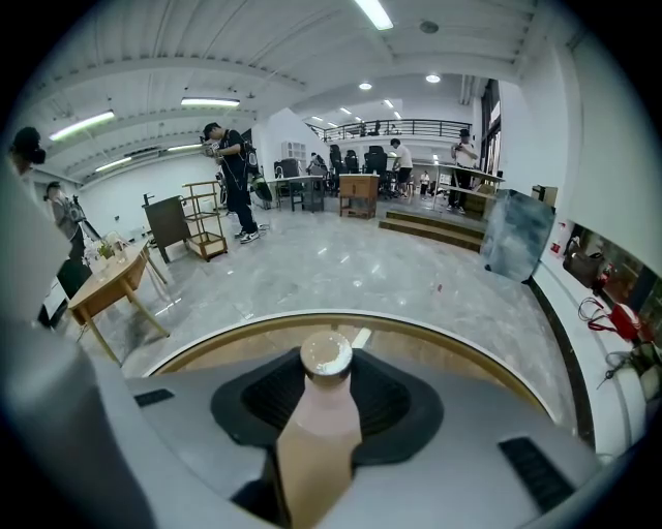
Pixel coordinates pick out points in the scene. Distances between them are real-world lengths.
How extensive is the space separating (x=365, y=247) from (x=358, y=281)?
0.627 metres

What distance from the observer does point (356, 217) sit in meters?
2.754

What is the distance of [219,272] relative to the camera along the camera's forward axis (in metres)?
1.215

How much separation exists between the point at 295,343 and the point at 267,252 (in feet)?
4.799

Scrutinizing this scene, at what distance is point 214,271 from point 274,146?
4.496m

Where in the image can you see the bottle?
(322, 413)

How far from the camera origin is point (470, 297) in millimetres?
877

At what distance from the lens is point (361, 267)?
1.241m

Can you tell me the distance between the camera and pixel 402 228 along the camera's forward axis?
201.3cm

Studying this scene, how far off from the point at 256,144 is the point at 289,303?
5.047m

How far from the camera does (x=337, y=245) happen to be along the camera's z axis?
163.1 cm

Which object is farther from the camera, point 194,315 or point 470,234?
point 470,234

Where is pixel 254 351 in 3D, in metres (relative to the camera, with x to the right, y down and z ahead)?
(-0.115, 0.123, 0.207)

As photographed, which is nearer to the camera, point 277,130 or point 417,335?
point 417,335

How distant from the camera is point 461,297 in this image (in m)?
0.887

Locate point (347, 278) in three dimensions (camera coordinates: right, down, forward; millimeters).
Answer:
(114, 59, 1110)

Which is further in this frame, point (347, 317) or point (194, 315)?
point (194, 315)

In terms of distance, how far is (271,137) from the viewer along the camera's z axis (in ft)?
11.722
